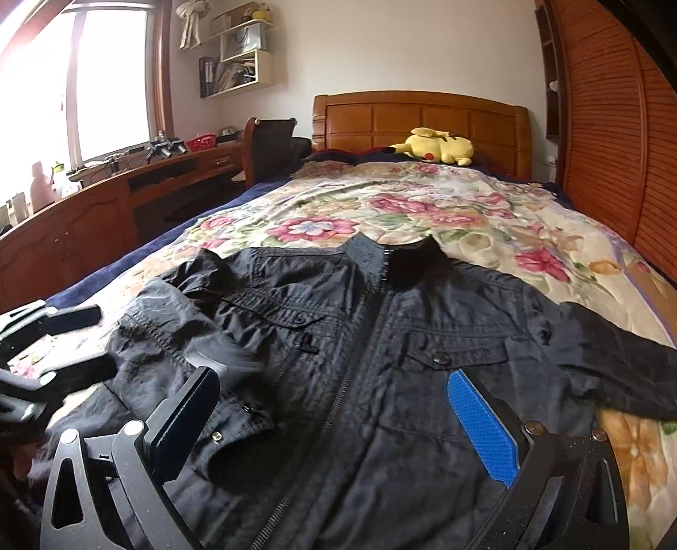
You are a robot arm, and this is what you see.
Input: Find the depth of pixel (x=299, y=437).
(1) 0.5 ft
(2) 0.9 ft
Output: 1
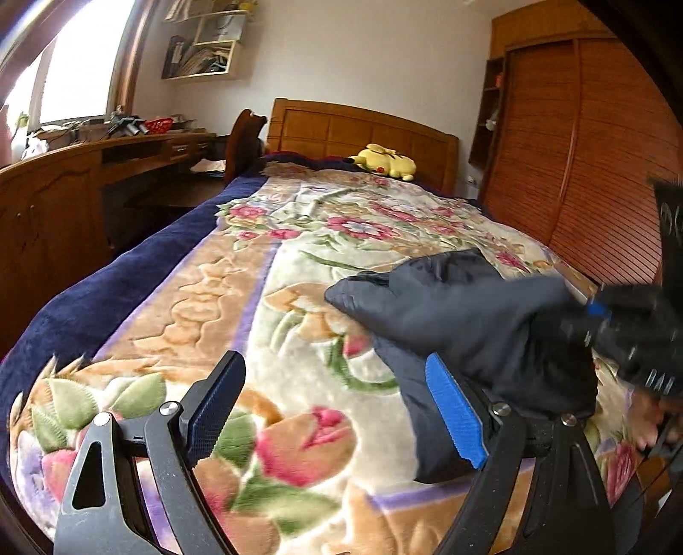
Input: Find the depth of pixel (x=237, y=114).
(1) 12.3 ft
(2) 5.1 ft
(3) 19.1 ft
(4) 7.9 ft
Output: 2
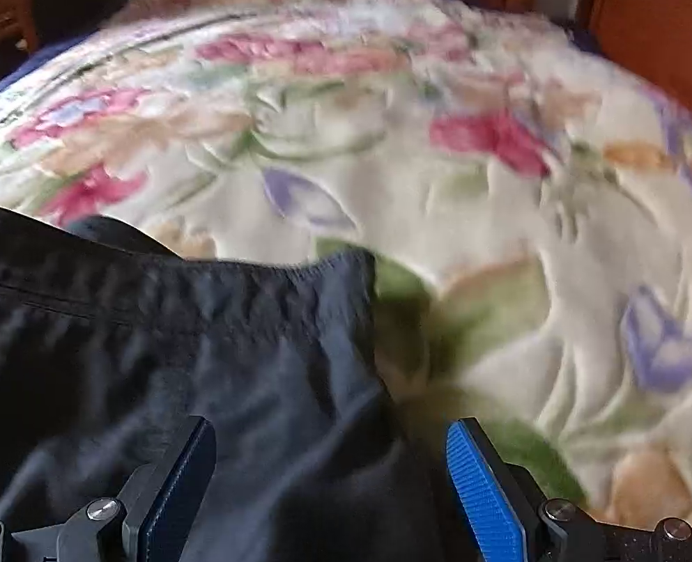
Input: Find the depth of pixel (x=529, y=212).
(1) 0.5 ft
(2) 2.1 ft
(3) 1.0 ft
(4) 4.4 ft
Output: 3
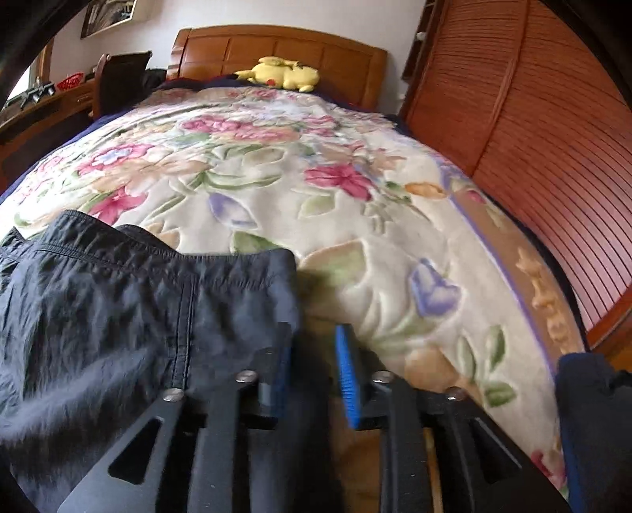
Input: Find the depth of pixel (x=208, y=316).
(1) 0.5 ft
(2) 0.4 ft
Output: 1
